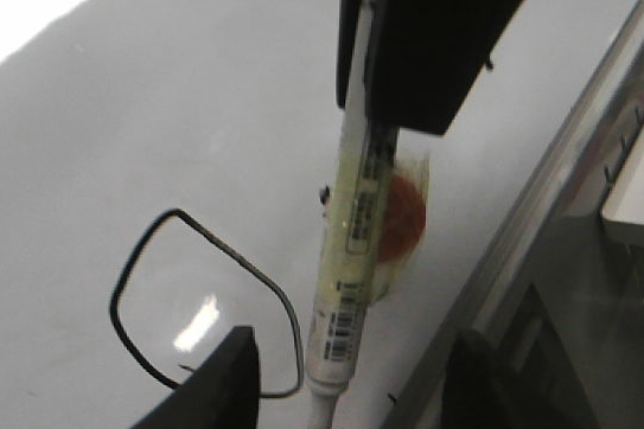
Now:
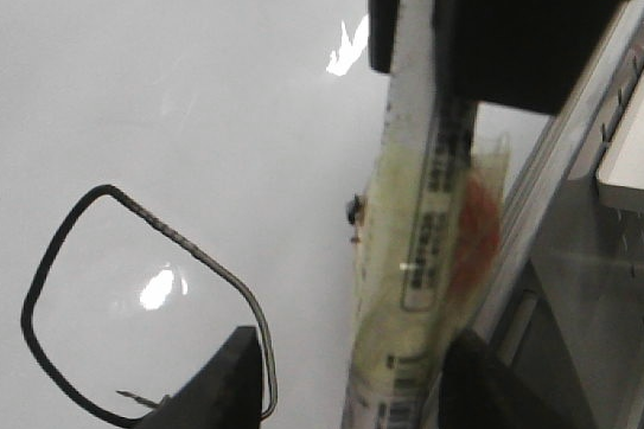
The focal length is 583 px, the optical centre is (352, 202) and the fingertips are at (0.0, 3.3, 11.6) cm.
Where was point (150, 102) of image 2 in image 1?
[206, 144]
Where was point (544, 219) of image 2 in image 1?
[535, 243]
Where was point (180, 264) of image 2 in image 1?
[230, 270]
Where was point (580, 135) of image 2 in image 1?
[568, 173]
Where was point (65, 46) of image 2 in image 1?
[144, 102]
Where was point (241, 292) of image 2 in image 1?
[276, 293]
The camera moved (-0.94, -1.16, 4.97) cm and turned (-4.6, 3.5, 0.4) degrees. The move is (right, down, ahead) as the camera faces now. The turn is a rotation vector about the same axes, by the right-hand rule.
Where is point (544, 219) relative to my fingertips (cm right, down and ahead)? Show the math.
In image 1: (535, 243)
Lens distortion: small
Without the rotation = (535, 243) rotated by (4.6, -3.5, -0.4) degrees = (496, 195)
Disparity in x = 496 - 544 = -48 px
Pixels from centre = 496 - 352 = 144 px
Depth = (focal length · move right - pixels from centre · move ahead) / disparity = (583 · (-0.94) - 144 · 4.97) / (-48) = (-548.02 - 715.68) / (-48) = -1263.7 / (-48) = 26.3 cm
Right of the camera = (x - centre x) · depth / focal length = (544 - 352) · 26.3 / 583 = 8.7 cm
Down from the camera = (y - centre y) · depth / focal length = (219 - 202) · 26.3 / 583 = 0.8 cm
Offset = (right, down, depth) - fingertips = (8.7, 0.8, 26.3) - (0.0, 3.3, 11.6) = (8.7, -2.5, 14.7) cm
If I closed now, would that point be between the fingertips? no
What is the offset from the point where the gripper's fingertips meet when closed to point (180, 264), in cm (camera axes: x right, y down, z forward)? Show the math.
In image 1: (230, 270)
Lens distortion: small
Without the rotation = (230, 270) rotated by (4.6, -3.5, -0.4) degrees = (193, 225)
Disparity in y = 225 - 264 = -39 px
Pixels from centre = 225 - 202 = 23 px
Depth = (focal length · move down - pixels from centre · move ahead) / disparity = (583 · (-1.16) - 23 · 4.97) / (-39) = (-676.28 - 114.31) / (-39) = -790.59 / (-39) = 20.3 cm
Right of the camera = (x - centre x) · depth / focal length = (180 - 352) · 20.3 / 583 = -6.0 cm
Down from the camera = (y - centre y) · depth / focal length = (264 - 202) · 20.3 / 583 = 2.2 cm
Offset = (right, down, depth) - fingertips = (-6.0, 2.2, 20.3) - (0.0, 3.3, 11.6) = (-6.0, -1.1, 8.7) cm
If I closed now, would that point be between the fingertips? no
